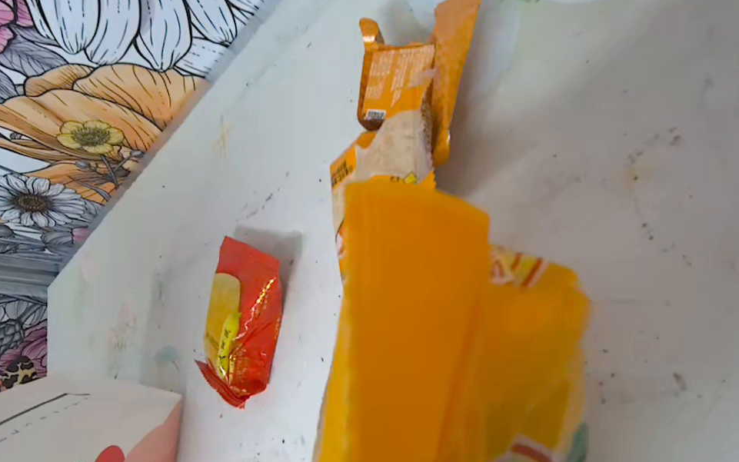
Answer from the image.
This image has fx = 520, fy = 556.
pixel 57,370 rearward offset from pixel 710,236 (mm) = 506
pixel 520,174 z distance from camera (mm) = 229
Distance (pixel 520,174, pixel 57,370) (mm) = 701
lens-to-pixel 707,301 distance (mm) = 170
